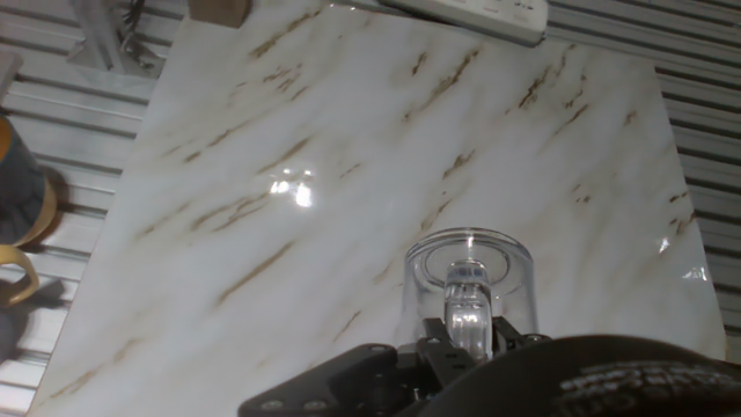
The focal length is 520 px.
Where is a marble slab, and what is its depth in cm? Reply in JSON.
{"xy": [353, 129], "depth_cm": 57.8}
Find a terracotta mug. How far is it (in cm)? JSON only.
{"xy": [27, 192], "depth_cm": 43.6}
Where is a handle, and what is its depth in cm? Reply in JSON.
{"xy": [16, 291], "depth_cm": 40.7}
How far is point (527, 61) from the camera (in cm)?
67.7
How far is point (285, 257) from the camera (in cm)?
48.9
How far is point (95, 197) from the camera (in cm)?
49.4
